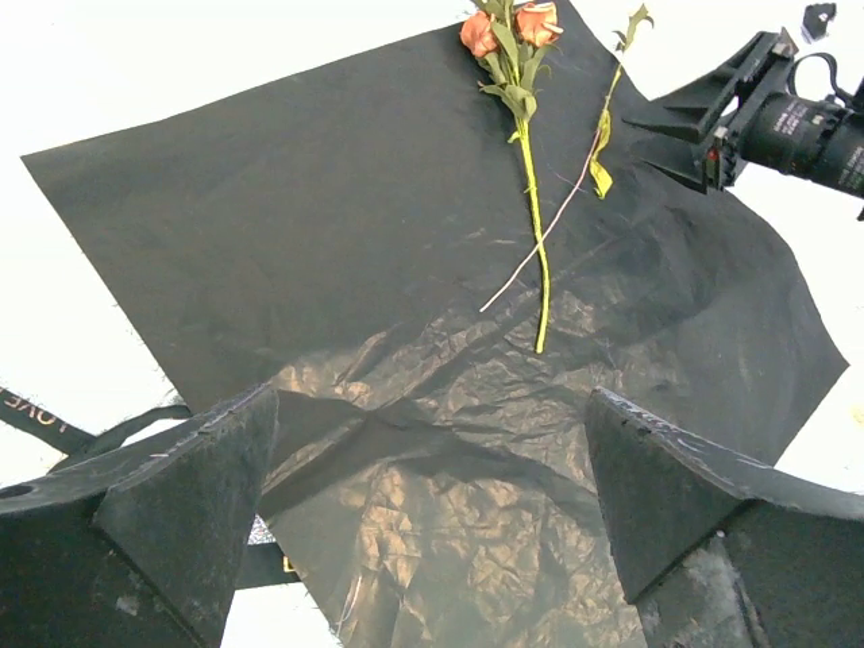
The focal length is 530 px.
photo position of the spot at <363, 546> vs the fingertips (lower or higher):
lower
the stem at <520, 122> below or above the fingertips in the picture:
above
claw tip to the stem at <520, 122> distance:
401 millimetres
